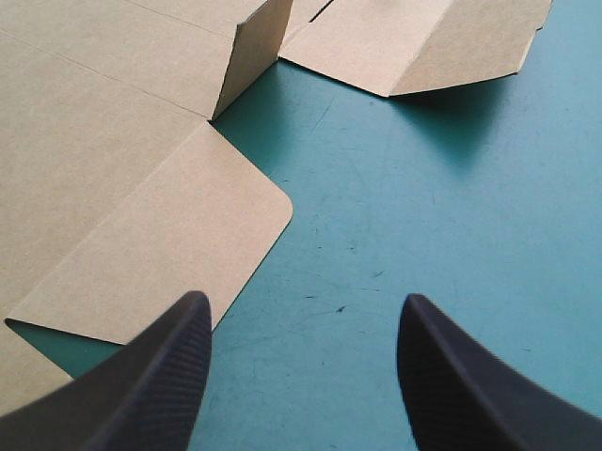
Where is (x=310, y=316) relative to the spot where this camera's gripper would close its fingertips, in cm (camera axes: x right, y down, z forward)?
(0.5, 3.1, 14.0)

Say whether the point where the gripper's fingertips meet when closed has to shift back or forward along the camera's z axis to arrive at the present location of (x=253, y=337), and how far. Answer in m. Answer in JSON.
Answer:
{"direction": "forward", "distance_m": 0.131}

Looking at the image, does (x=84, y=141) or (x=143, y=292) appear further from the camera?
(x=84, y=141)

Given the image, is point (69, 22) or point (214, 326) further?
point (69, 22)

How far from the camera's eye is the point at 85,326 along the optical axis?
9.93 inches

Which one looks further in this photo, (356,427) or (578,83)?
(578,83)

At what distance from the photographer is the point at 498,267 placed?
28.7 centimetres

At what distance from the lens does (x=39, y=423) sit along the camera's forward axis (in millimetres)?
64

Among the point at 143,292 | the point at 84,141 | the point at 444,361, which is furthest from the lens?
the point at 84,141

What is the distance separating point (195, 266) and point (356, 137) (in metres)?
0.155

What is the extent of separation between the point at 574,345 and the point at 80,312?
0.273m

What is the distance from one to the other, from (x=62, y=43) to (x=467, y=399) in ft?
1.415

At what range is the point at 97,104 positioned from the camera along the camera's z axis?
358 mm

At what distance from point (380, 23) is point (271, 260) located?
0.277 metres

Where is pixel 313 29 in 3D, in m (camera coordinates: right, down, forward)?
(0.013, -0.162, 0.432)

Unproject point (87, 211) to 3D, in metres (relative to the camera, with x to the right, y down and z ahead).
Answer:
(-0.135, 0.005, 0.297)

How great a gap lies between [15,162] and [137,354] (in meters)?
0.290

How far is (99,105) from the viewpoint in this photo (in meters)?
0.357

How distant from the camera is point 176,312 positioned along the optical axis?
4.10 inches

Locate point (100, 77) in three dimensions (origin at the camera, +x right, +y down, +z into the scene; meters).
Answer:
(-0.161, -0.102, 0.377)

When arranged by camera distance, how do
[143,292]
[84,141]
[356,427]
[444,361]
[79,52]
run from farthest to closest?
[79,52], [84,141], [143,292], [356,427], [444,361]

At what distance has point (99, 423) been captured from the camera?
0.212 feet

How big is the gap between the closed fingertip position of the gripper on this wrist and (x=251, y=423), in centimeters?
13.1

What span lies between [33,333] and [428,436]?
0.744 ft

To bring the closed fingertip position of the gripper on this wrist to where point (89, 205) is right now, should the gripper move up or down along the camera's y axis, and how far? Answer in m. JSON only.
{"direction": "up", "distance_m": 0.031}

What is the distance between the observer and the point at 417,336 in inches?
4.12

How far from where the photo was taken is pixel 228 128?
1.147 feet
